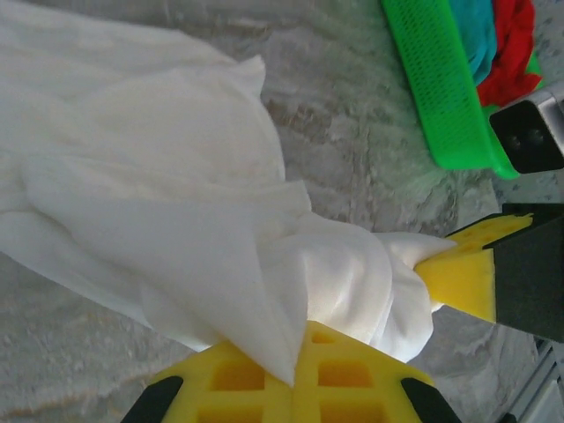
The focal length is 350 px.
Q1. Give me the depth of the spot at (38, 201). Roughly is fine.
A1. 0.18 meters

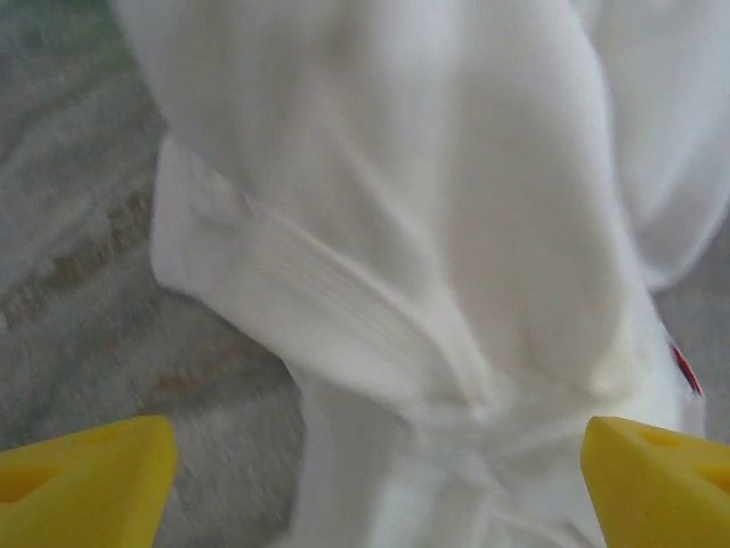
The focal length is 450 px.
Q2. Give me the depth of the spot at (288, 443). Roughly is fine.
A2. 0.20 meters

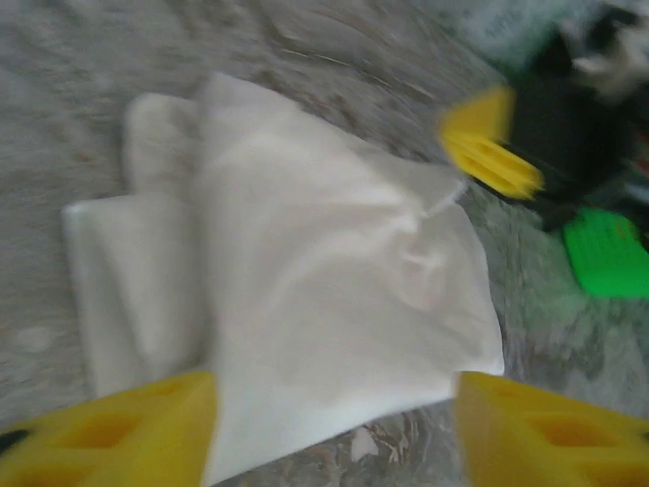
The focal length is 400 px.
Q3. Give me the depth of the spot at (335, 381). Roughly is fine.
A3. 0.19 meters

